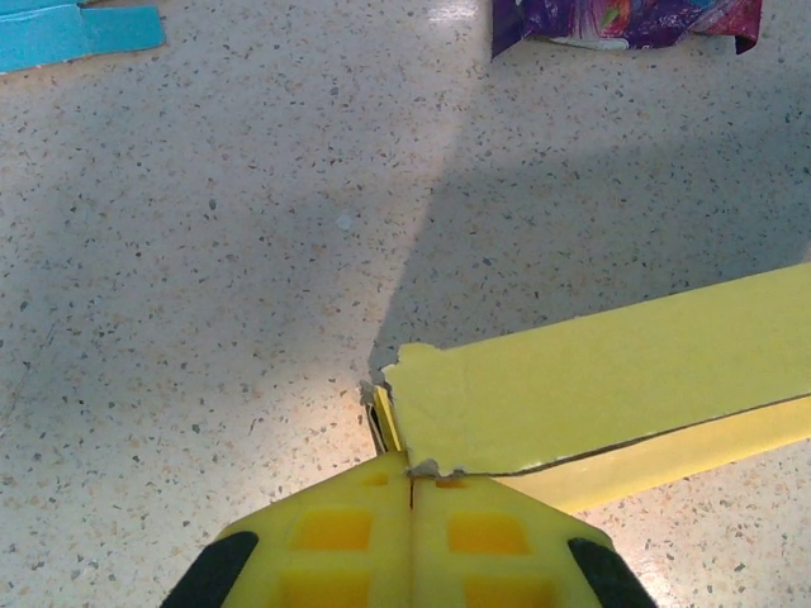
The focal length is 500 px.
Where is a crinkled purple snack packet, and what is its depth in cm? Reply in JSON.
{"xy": [596, 24], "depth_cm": 25.1}
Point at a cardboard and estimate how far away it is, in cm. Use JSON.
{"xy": [598, 408], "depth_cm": 9.1}
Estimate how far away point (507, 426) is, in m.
0.09
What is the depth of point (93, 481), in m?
0.21
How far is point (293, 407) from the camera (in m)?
0.22
